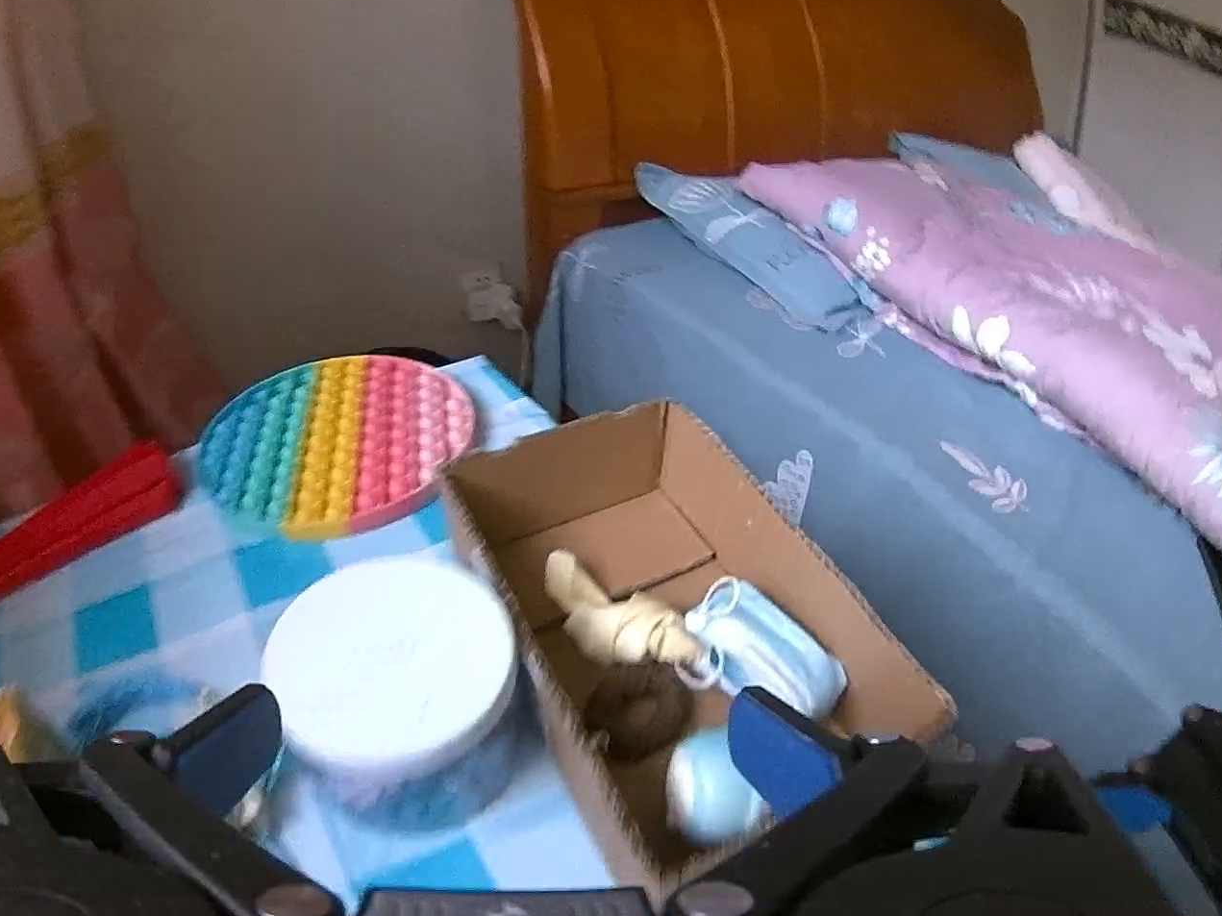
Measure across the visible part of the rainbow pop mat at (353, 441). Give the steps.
Physical size ≈ 19.7 cm
Edge pixels: (202, 484), (474, 408)
Size in pixels = sqrt((474 - 202)^2 + (484 - 408)^2) = 282 px
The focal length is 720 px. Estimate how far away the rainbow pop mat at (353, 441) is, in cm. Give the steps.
Distance = focal length * physical size / size in pixels = 720 * 19.7 / 282 = 50.3 cm
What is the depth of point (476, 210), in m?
1.18
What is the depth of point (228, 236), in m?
1.02
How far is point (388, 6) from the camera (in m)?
0.90
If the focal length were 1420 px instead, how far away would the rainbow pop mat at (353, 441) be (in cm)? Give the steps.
Distance = focal length * physical size / size in pixels = 1420 * 19.7 / 282 = 99.2 cm
